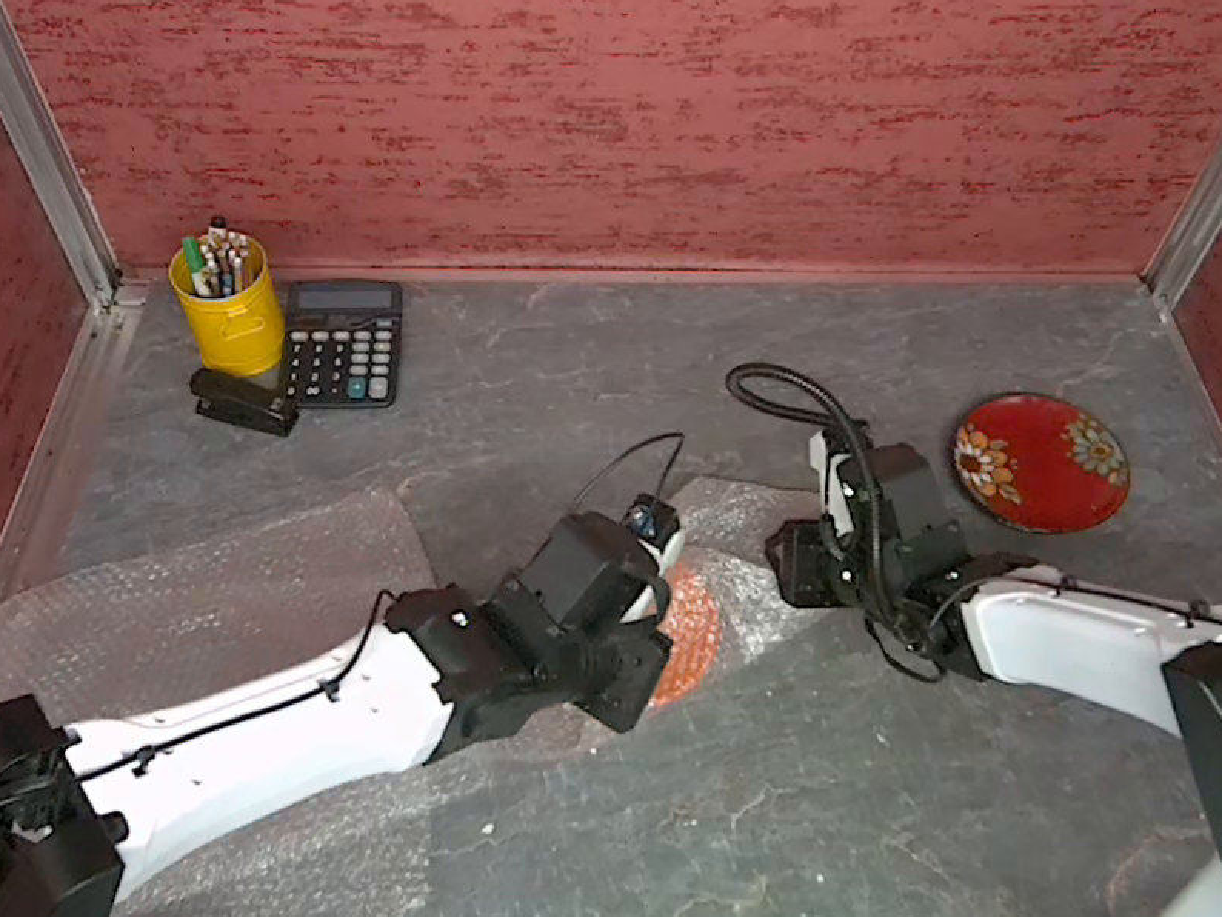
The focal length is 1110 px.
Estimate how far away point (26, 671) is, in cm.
92.7
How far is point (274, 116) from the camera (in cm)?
109.7
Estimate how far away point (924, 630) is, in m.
0.704
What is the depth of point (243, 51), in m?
1.046
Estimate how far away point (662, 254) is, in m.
1.257
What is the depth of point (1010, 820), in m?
0.872
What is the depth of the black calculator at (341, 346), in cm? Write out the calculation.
Physical size: about 12.8 cm
Endpoints: (279, 346), (403, 346)
Size in pixels = 403 - 279 = 124 px
Depth = focal length * physical size / size in pixels = 1110 * 12.8 / 124 = 114.6 cm
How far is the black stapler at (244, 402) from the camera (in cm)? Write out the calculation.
Physical size: about 11.6 cm
Endpoints: (190, 383), (298, 421)
Size in pixels = sqrt((298 - 190)^2 + (421 - 383)^2) = 114 px
Depth = focal length * physical size / size in pixels = 1110 * 11.6 / 114 = 112.9 cm
